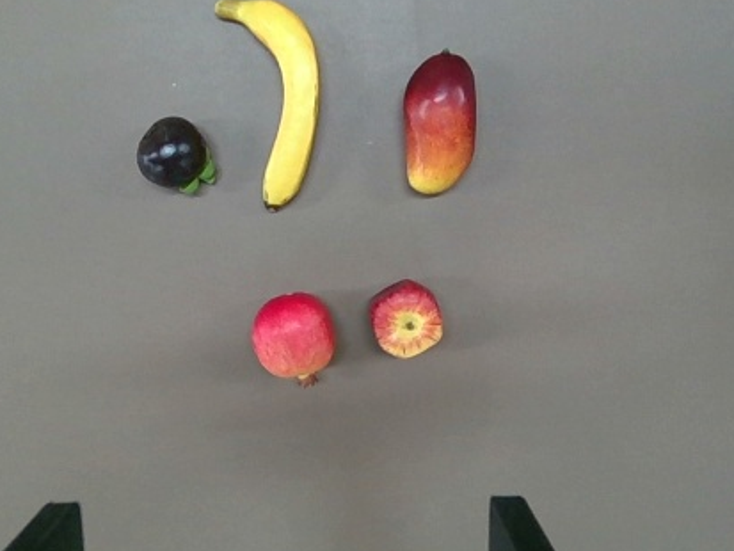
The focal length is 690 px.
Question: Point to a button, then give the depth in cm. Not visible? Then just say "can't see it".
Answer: can't see it

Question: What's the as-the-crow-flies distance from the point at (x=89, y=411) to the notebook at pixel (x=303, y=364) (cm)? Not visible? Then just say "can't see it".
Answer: can't see it

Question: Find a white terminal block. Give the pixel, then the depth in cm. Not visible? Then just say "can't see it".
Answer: can't see it

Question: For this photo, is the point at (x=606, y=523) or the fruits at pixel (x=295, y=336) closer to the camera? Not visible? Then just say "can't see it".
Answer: fruits at pixel (x=295, y=336)

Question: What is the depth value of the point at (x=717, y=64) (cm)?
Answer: 63.5

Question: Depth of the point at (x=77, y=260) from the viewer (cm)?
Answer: 64.9

